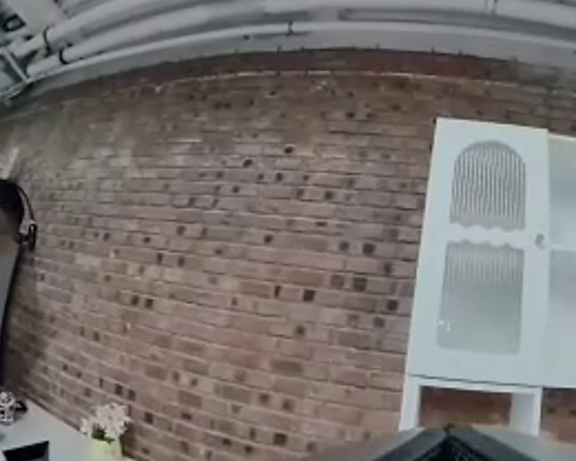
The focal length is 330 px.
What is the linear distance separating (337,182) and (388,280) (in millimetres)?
387

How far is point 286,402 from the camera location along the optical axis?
984 millimetres

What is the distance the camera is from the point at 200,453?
1.047 meters

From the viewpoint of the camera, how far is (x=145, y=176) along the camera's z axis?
5.068ft

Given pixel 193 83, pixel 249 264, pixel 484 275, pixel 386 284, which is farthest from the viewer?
pixel 193 83

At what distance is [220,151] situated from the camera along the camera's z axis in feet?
4.632

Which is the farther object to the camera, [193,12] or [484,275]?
[193,12]

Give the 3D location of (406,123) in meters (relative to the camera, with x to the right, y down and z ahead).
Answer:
(0.403, -0.399, 1.134)

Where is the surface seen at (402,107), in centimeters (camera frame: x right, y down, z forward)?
(39.5, -46.8, 116.4)

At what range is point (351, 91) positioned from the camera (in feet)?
4.188

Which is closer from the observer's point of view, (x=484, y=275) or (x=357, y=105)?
(x=484, y=275)

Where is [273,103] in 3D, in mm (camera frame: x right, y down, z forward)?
(-78, -520, 1402)

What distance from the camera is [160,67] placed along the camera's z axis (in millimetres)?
1829

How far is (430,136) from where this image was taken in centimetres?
107.7

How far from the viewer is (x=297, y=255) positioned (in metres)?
1.121

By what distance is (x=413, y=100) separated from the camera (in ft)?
3.794

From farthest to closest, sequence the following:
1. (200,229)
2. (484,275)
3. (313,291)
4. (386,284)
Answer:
(200,229) → (313,291) → (386,284) → (484,275)

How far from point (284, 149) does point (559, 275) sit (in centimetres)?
104.1

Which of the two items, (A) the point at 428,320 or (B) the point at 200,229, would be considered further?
(B) the point at 200,229

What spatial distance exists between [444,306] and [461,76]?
985mm

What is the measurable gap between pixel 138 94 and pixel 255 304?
135.9 cm

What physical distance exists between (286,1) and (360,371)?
1.361 m

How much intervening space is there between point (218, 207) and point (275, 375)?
2.091ft
